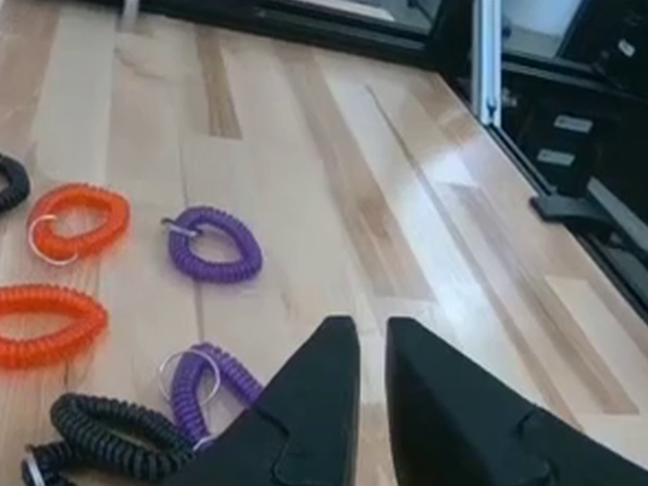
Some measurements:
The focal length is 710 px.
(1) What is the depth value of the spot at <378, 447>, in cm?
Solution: 29.0 cm.
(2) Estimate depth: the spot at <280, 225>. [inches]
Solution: 15.9 in.
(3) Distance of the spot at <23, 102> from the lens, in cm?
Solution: 43.1 cm.
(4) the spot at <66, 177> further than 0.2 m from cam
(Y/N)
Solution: Y.
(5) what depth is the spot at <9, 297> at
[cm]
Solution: 28.8 cm.
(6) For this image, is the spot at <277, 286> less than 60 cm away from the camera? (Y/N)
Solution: Y.
